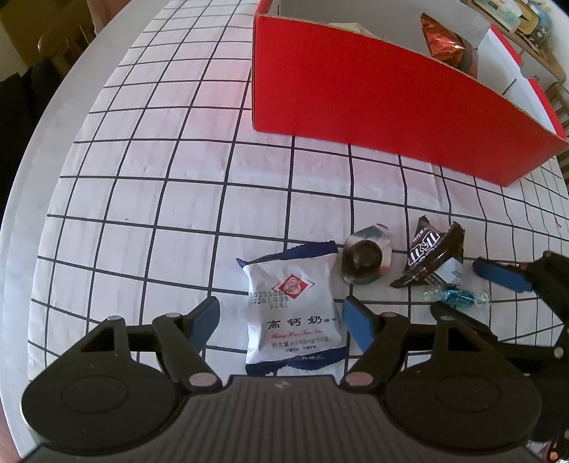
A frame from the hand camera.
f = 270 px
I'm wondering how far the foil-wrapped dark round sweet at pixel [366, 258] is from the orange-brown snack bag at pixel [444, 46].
I get 21.5 centimeters.
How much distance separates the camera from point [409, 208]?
Maybe 19.3 centimeters.
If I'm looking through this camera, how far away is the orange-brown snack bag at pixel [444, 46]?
It's roughly 16.6 centimeters from the lens.
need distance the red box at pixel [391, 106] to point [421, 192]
Close to 8.2 centimeters.
